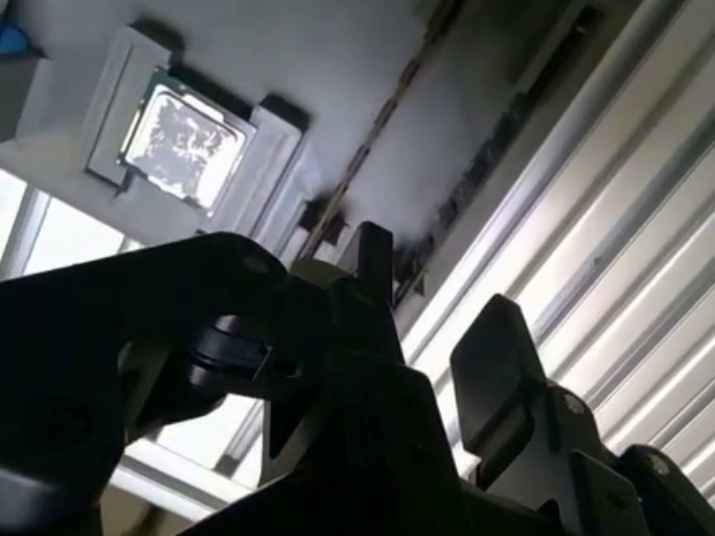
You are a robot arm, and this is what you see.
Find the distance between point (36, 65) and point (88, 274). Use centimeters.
I get 17.3 cm.
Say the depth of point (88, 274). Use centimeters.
Maybe 8.7 cm.
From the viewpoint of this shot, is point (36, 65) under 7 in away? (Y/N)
N
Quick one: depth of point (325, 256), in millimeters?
I'd say 237 mm.
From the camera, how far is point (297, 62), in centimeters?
I'd estimate 22.0 cm.
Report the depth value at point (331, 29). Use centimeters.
Estimated at 21.5 cm.
